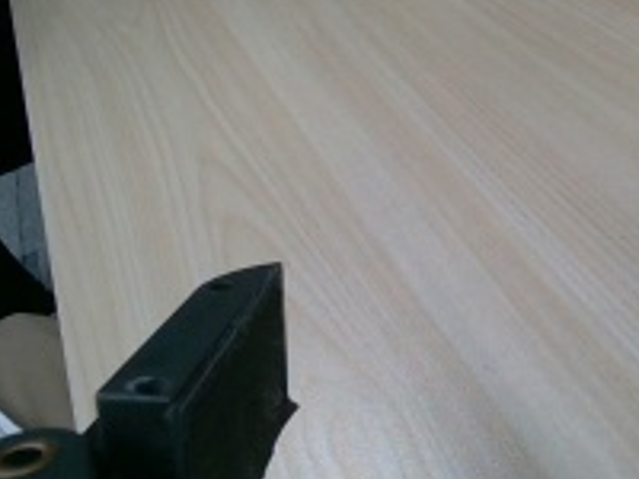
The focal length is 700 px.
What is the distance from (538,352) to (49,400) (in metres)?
0.26

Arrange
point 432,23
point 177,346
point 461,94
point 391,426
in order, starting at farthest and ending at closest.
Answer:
point 432,23 → point 461,94 → point 391,426 → point 177,346

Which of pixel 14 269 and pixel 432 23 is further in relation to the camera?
pixel 14 269

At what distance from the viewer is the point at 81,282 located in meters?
0.26

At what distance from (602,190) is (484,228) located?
0.03 m

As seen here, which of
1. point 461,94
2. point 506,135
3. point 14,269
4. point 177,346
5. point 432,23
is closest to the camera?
point 177,346

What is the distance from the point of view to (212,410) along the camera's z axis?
0.08m

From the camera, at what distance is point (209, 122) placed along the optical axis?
0.958ft

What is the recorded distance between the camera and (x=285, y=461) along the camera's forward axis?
176 mm

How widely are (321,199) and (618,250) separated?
0.10 metres

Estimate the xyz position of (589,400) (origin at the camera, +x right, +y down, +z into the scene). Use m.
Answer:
(0.060, 0.036, 0.147)

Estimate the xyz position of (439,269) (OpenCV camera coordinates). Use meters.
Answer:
(0.034, 0.008, 0.191)

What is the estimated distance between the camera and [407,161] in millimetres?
224

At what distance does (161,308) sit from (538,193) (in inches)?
4.92

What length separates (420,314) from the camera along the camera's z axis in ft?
0.60

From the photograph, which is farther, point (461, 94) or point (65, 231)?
point (65, 231)

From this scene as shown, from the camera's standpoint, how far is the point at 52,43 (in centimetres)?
42.0

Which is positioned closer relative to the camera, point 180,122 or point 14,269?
point 180,122

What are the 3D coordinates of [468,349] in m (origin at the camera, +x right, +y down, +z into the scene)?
(0.037, 0.028, 0.171)

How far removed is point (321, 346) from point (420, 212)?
0.05 metres

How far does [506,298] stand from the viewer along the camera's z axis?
0.17 metres

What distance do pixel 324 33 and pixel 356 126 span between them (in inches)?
2.67

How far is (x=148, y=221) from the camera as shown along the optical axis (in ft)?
0.88
